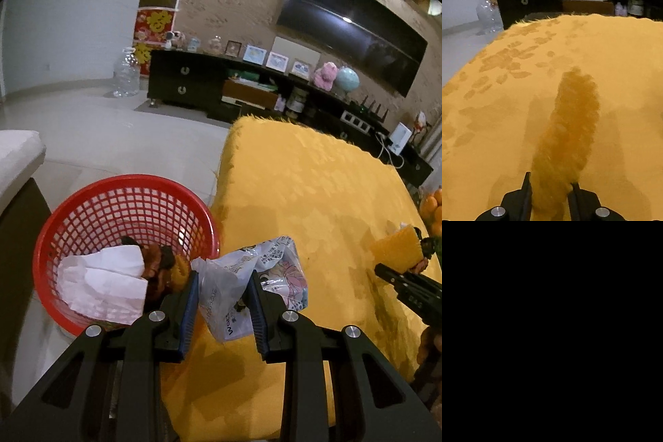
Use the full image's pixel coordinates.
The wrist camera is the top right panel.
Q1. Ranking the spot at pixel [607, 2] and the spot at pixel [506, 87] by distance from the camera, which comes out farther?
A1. the spot at pixel [607, 2]

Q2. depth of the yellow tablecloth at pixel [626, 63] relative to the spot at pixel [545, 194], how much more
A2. 15.8 cm

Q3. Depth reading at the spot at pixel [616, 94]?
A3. 20.5 cm

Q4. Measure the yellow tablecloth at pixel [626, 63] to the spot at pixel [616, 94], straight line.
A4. 8.0 cm

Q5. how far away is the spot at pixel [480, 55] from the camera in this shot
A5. 33.5 cm

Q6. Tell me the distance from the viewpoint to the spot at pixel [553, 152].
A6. 10.4 cm

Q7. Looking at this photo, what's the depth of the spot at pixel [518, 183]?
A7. 14.1 cm

